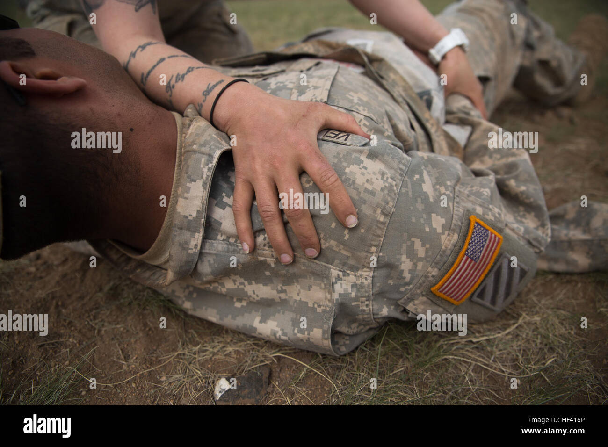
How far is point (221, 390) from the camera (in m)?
0.538
